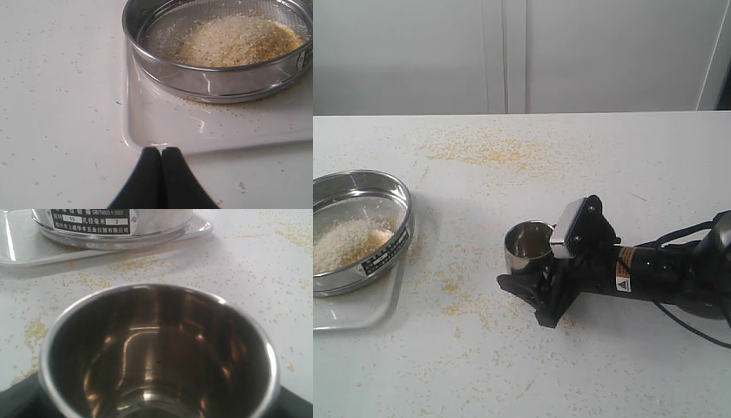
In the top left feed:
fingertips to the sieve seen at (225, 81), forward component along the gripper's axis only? 16.3 cm
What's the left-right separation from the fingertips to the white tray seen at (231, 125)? Right 6.6 cm
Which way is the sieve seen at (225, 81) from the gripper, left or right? Right
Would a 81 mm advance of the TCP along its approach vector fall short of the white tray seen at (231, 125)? Yes
